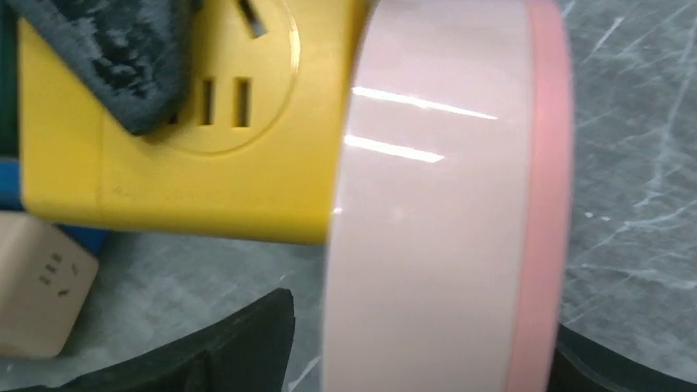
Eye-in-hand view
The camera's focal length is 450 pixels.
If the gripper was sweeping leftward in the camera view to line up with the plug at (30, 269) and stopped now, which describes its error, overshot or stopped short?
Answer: Stopped short.
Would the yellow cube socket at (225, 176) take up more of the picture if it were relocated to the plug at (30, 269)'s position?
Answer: No.
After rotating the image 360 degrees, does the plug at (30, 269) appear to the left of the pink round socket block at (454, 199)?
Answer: Yes.
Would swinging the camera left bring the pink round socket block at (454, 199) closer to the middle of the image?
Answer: No.
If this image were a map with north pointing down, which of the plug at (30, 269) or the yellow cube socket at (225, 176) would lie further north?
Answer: The plug.
